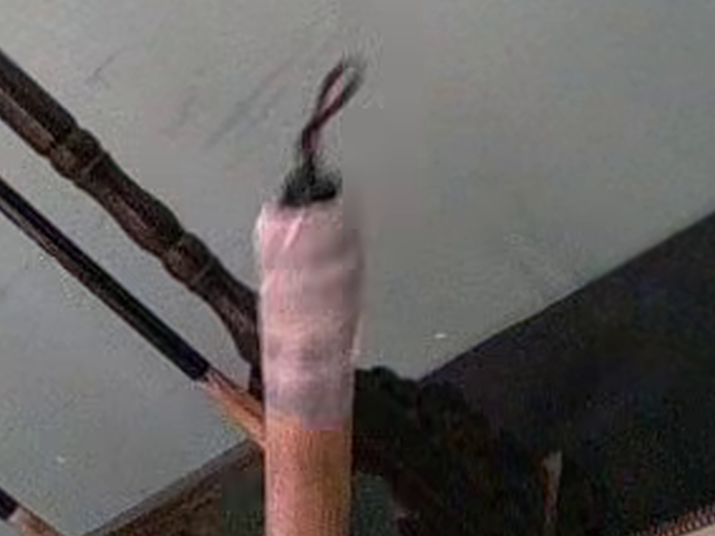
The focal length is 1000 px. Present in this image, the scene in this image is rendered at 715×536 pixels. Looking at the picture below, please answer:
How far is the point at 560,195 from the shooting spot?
0.434 metres

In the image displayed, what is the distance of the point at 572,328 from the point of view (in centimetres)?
43.3

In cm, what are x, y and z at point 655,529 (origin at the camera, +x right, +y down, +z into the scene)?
(8.8, 7.8, 31.4)

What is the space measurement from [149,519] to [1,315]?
0.925 feet

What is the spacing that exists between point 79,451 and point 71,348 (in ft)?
0.310

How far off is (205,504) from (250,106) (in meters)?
0.188

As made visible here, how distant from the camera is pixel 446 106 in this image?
0.421 m

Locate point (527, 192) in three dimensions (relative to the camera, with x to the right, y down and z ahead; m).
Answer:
(0.073, -0.033, 0.438)

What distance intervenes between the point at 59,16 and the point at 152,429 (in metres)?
0.274

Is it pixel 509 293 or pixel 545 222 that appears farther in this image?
pixel 509 293

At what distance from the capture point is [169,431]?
1.981ft

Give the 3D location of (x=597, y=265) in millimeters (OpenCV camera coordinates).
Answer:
(105, -2, 452)

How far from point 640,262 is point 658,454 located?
0.364 feet

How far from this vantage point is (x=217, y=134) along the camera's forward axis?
0.458 metres

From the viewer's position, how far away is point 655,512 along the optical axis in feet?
1.050

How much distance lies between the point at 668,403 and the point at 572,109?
0.409 ft

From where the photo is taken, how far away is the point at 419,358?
51.3 centimetres

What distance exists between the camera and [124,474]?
0.644 metres

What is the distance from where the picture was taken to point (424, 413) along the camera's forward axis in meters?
0.301
